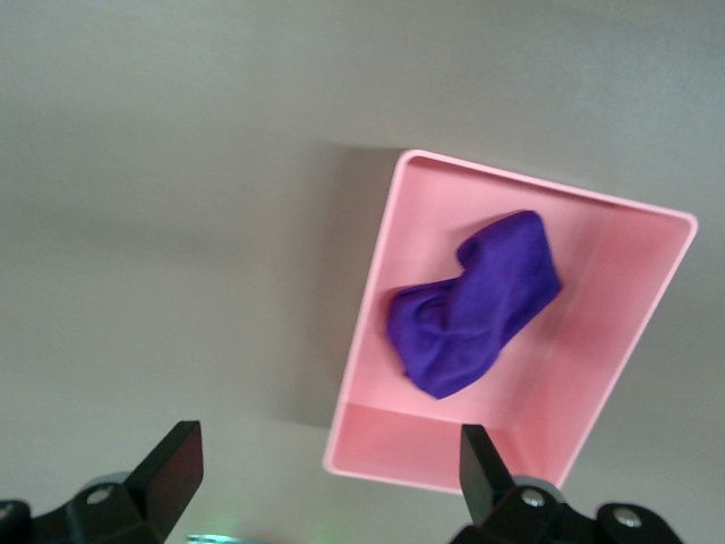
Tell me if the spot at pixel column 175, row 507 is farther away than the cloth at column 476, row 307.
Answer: Nope.
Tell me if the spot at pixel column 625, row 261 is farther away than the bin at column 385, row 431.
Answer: Nope.
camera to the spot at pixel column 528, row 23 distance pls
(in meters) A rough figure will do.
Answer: 0.37 m.
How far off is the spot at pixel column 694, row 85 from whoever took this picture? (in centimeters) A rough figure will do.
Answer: 39 cm.
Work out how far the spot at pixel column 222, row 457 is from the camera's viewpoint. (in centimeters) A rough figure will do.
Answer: 56 cm.
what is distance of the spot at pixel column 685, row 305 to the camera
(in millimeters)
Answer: 477 mm.
